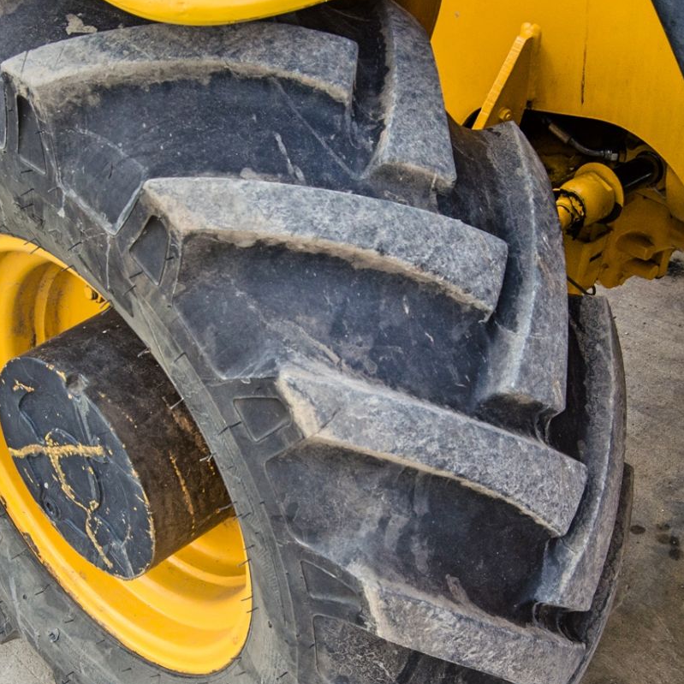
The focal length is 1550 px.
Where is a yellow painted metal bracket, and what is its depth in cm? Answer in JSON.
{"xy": [510, 81], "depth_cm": 211.2}
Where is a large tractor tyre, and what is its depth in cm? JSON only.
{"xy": [236, 385], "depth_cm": 166.4}
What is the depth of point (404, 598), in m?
1.678
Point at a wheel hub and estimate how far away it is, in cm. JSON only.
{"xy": [108, 448], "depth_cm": 197.8}
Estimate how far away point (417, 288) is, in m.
1.646
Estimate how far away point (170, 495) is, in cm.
197.7
